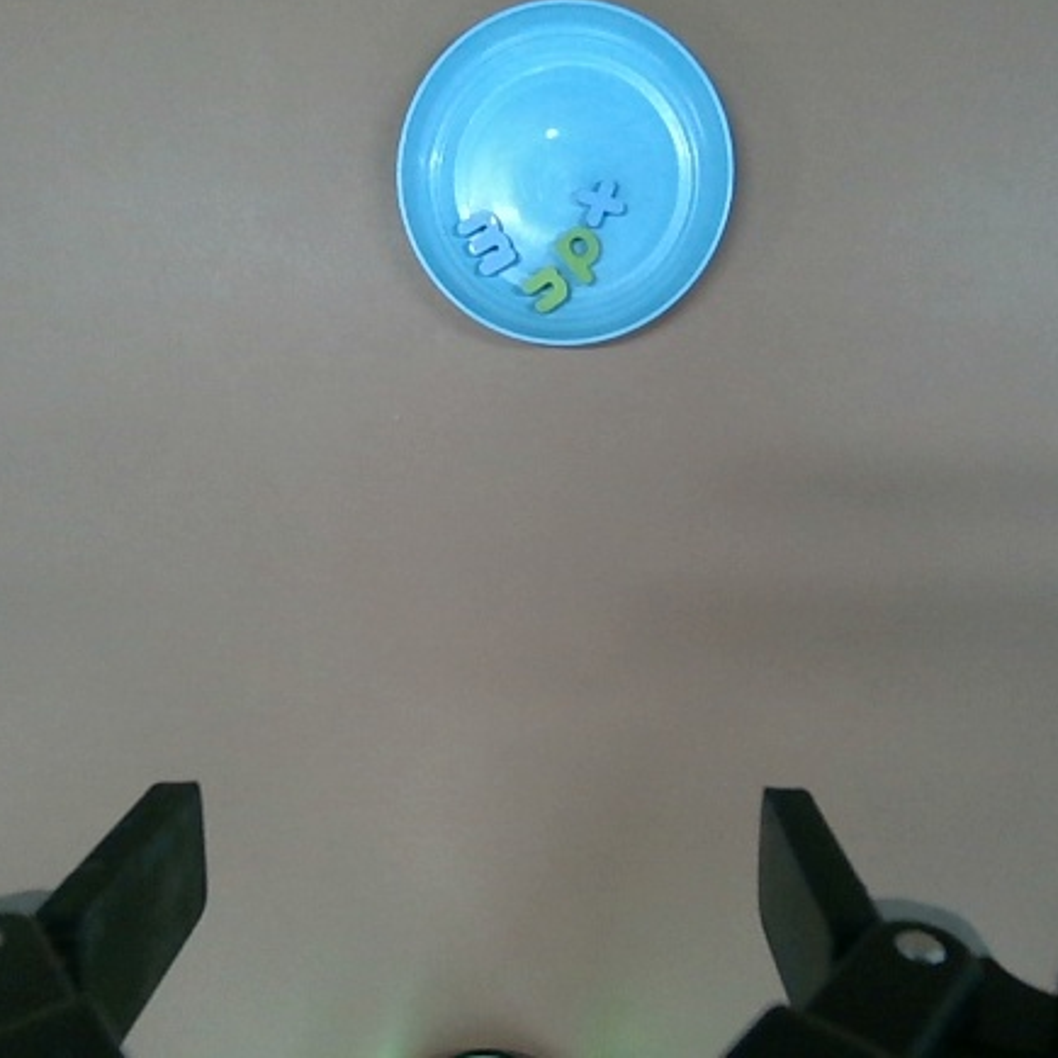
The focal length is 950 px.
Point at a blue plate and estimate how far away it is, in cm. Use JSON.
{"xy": [582, 110], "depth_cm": 57.2}
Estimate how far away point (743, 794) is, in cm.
63.9
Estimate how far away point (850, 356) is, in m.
0.592
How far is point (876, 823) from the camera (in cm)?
63.8
